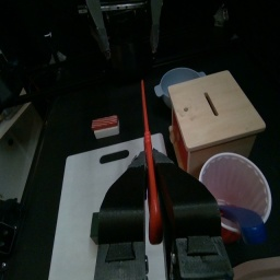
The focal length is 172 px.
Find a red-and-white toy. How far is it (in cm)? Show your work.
Location: (105, 125)
Endpoints: (92, 130), (118, 124)
Size in the image = √((118 - 92)² + (130 - 124)²) = 27 px
True size ≈ 7.4 cm
Depth = focal length · true size / size in the image = 172 · 7.4 / 27 = 47.1 cm
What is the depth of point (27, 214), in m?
0.404
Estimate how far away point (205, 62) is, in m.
0.635
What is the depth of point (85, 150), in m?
0.487
